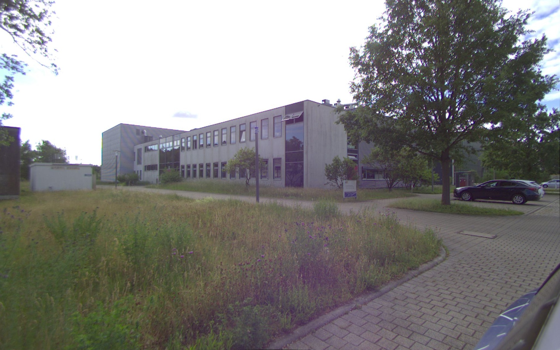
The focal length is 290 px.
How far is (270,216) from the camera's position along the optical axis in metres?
8.86

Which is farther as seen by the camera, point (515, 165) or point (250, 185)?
point (515, 165)

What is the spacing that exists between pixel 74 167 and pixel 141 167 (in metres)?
30.8

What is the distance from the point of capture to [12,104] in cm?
987

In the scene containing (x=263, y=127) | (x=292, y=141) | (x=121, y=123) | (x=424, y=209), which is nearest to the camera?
(x=424, y=209)

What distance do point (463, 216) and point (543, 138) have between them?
111 feet

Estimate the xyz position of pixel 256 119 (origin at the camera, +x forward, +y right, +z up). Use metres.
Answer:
(30.37, -2.04, 5.25)

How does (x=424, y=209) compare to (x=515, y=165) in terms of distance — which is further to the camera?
(x=515, y=165)

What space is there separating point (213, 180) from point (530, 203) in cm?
2573

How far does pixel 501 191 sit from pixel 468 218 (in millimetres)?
9710

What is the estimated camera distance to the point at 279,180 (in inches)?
1088

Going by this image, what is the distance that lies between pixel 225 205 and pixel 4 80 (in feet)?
26.6

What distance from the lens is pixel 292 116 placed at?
27919 mm

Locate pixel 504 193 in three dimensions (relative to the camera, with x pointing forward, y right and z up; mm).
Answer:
(17894, 14108, -1324)

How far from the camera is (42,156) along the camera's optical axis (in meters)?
60.3

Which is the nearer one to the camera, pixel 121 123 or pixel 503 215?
pixel 503 215

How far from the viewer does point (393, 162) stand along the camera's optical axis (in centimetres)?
2189

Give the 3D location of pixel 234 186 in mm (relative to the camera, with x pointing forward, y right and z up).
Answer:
(26172, -3783, -1269)

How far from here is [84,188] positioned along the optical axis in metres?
23.3

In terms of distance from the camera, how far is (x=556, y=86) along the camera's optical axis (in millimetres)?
12811

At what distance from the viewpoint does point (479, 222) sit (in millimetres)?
9922

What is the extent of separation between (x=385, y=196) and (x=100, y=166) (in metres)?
73.9

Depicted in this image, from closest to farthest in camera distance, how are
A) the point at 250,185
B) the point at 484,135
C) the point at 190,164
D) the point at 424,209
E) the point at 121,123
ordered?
the point at 484,135 < the point at 424,209 < the point at 250,185 < the point at 190,164 < the point at 121,123
